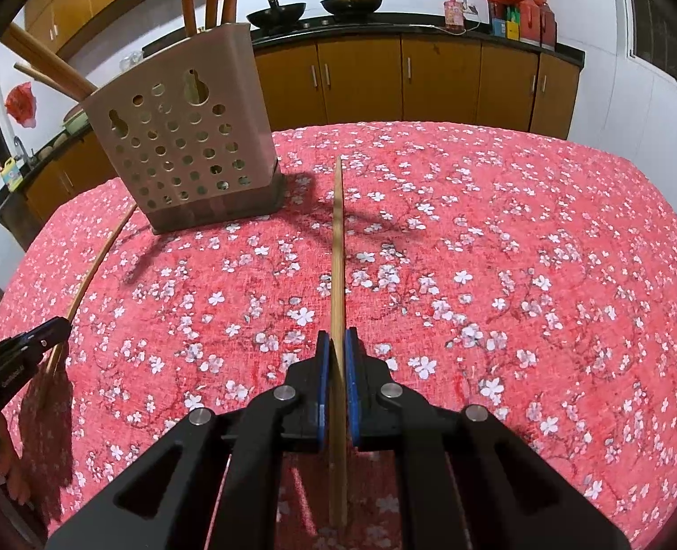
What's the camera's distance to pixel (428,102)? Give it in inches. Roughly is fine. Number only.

44

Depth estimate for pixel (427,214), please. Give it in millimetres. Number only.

185

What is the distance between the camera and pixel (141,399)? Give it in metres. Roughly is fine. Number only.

0.12

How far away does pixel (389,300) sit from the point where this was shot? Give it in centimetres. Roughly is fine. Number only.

14

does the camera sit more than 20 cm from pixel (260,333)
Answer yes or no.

no

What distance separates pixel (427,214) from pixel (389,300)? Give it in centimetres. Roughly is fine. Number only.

8

